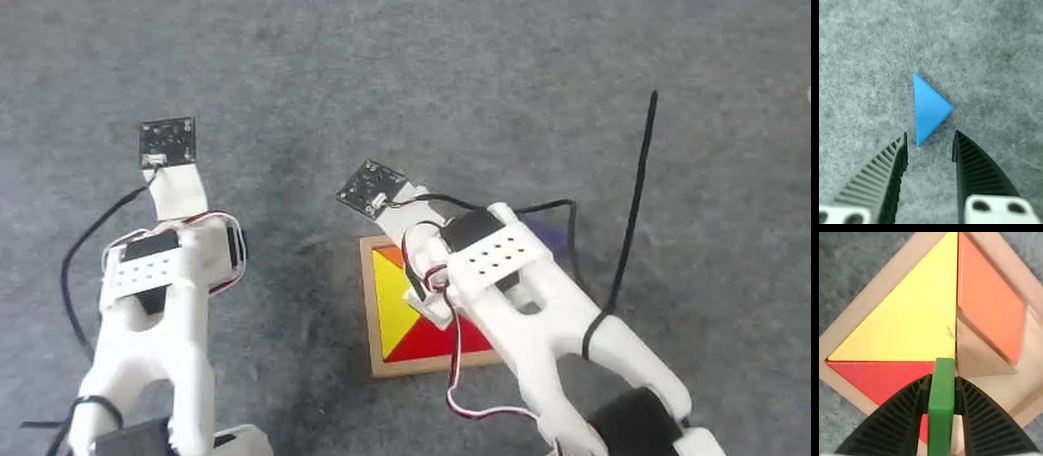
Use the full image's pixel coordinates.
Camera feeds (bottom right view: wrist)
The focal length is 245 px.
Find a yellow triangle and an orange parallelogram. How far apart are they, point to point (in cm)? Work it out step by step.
Yellow triangle: at (908, 320), depth ≈ 13.9 cm
Orange parallelogram: at (989, 304), depth ≈ 14.1 cm
Difference in the image plane ≈ 4.7 cm
Depth difference = 14.1 - 13.9 = 0.2 cm
Total distance = √(difference in the image plane² + depth difference²) = √(4.7² + 0.2²) = 4.7 cm
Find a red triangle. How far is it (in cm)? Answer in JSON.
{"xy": [872, 376], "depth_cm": 14.7}
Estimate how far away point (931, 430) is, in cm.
11.0
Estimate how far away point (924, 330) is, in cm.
14.1
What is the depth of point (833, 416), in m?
0.16
